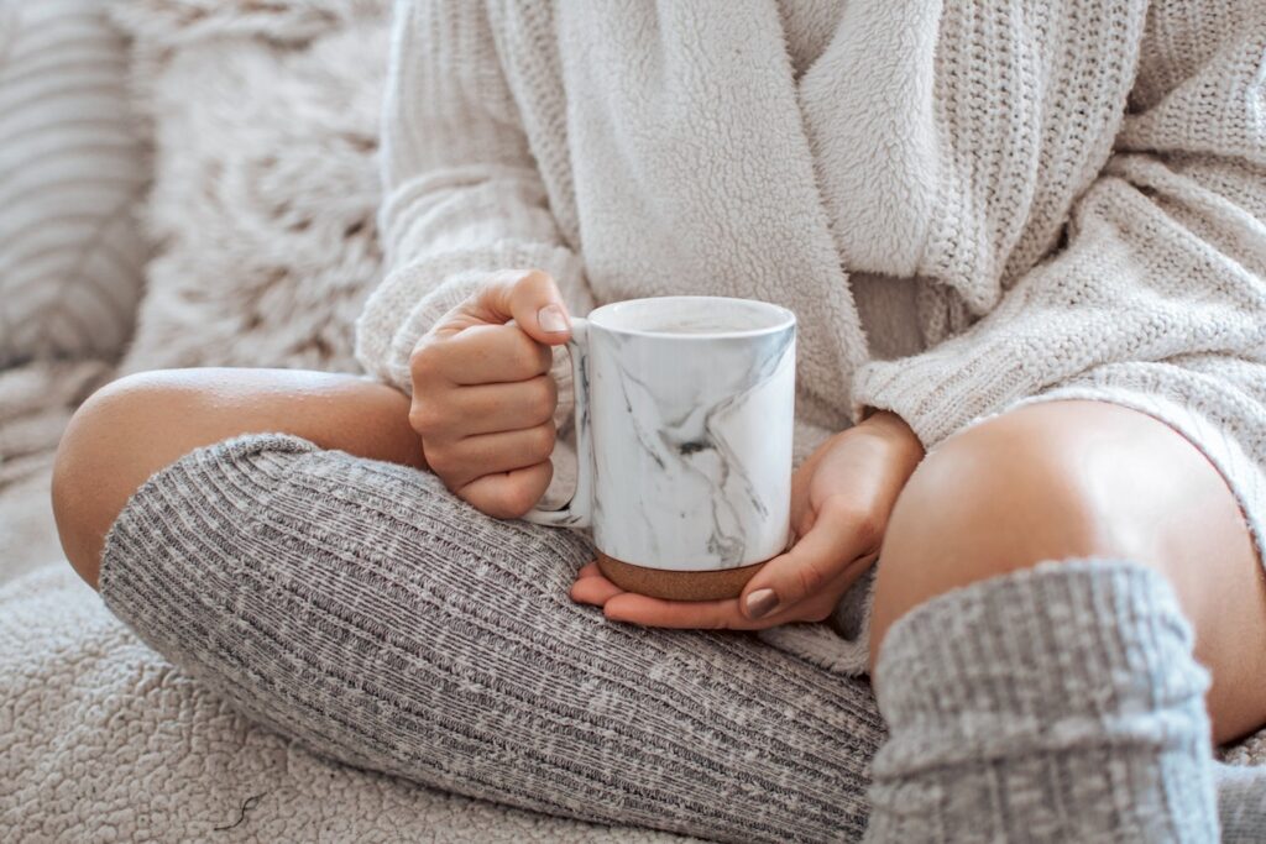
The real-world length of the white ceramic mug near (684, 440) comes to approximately 12 cm.
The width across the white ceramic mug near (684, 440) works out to 8 cm.
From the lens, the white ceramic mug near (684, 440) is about 58 cm away.
